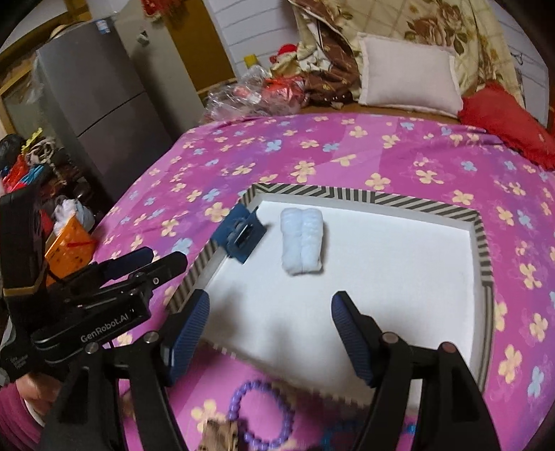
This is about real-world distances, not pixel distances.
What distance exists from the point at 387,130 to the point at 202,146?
534mm

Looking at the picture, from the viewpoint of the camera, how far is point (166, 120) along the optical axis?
4.716 feet

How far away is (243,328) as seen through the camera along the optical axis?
21.5 cm

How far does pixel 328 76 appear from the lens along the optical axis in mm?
662

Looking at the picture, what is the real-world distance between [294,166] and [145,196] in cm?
43.3

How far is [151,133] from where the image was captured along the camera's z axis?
114.7 centimetres

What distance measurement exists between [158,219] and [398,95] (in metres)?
0.818

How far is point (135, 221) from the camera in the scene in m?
0.459

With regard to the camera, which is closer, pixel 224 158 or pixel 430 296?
pixel 430 296

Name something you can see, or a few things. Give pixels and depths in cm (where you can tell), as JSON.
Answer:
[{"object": "tray", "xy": [480, 227]}, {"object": "pale pillow", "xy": [410, 76], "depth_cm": 52.8}, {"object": "scrunchie", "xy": [302, 241], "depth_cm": 23.3}, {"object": "hair clip", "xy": [242, 238], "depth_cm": 28.2}, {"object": "purple bead bracelet", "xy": [262, 416]}, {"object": "bedspread", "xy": [385, 149], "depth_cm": 34.6}]

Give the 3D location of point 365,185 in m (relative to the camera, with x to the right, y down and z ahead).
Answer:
(0.139, -0.063, 0.320)

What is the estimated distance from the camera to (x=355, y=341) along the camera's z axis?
0.079 meters

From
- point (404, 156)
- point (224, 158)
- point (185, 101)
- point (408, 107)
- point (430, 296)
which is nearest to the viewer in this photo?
point (430, 296)

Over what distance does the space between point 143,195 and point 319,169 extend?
0.498m

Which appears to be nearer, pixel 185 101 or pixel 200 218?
pixel 200 218

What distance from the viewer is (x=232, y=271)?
0.895ft

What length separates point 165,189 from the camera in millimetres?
522

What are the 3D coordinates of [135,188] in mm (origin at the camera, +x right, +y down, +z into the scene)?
(-469, -128, 606)
